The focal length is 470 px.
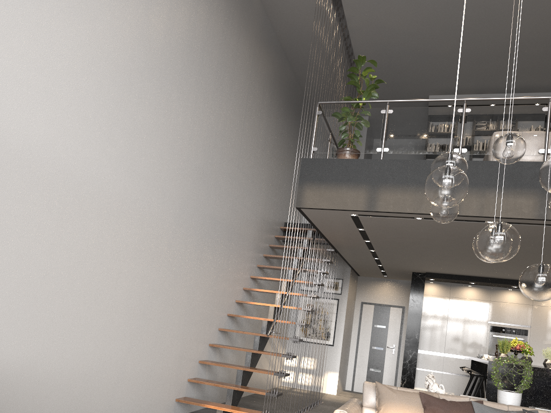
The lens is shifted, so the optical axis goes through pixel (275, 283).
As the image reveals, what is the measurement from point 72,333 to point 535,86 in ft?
27.9

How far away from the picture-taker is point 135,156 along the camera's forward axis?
446cm

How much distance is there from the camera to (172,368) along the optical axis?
552 centimetres

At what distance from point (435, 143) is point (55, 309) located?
419 centimetres

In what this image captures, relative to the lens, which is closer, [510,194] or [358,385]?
[510,194]

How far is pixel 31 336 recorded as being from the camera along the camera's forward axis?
11.4 feet

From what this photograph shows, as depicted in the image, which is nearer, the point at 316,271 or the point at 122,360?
the point at 122,360

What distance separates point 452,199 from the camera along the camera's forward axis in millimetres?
2558

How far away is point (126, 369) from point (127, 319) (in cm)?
51

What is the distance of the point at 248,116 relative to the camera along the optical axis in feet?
22.7

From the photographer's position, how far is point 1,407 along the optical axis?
10.8 ft

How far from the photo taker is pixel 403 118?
5358 millimetres

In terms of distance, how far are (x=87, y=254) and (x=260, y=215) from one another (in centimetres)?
415

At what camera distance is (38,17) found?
3272 mm

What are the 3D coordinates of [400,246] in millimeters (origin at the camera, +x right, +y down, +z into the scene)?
(1841, -549, 6959)

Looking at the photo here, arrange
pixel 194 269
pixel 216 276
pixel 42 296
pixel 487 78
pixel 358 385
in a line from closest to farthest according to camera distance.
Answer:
pixel 42 296, pixel 194 269, pixel 216 276, pixel 487 78, pixel 358 385

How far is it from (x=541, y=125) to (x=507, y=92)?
4.25 metres

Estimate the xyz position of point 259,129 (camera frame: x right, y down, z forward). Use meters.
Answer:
(-0.26, -2.41, 7.39)

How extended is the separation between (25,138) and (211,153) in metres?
2.90

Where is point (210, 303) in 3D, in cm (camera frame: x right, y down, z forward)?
(-88, 27, 631)

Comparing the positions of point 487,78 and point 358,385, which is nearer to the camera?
point 487,78

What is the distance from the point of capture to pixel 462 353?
9.17 metres

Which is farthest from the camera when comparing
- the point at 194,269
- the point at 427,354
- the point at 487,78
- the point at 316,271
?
the point at 427,354
